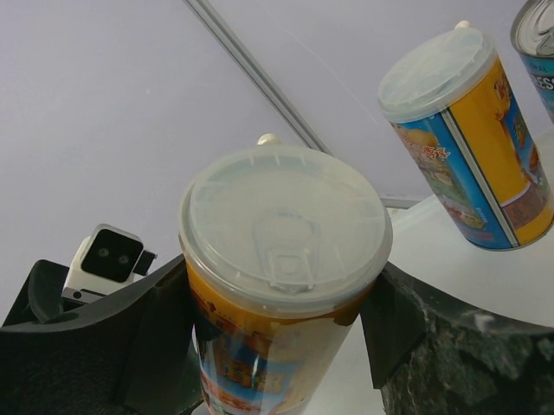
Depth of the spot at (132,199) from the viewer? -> 707 millimeters.
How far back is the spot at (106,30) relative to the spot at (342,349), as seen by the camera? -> 388 millimeters.
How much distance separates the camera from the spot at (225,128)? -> 789 millimeters.
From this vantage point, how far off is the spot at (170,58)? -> 719 millimeters.
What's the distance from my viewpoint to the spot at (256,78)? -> 799 millimeters.
